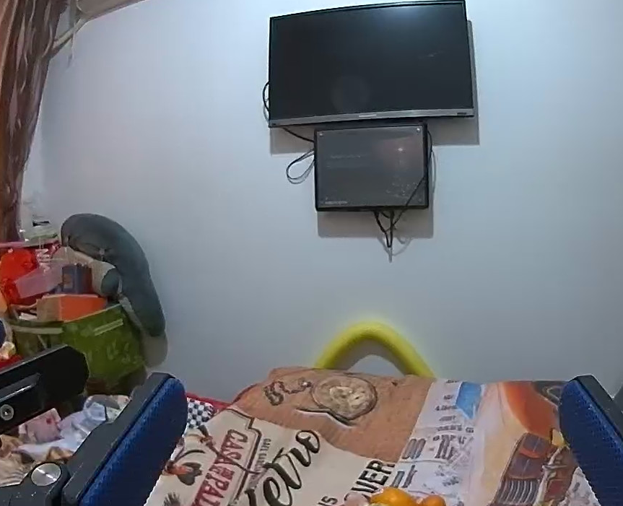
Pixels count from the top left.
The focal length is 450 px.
Q: Distance of the surface at (420,58) from the lens (metres)? Roughly is fine.
A: 1.4 m.
Q: how far is it the surface at (420,58) to the surface at (270,205)
Use metres. Roughly is fine.
A: 0.8 m.
Q: From the viewpoint of this shot, is the surface at (263,123) under 1.1 m away?
A: No.
Q: Along the viewing direction, how far away is the surface at (462,421) (metres)? Roughly is fine.
A: 0.7 m.
Q: the depth at the surface at (162,333) (metres)? Roughly is fine.
A: 1.9 m.
Q: So how far away from us is the surface at (270,205) in this picture (metres)? Roughly is fine.
A: 1.7 m.
Q: Compute the depth of the surface at (203,364) in camera coordinates. Use metres. Roughly is fine.
A: 1.8 m.
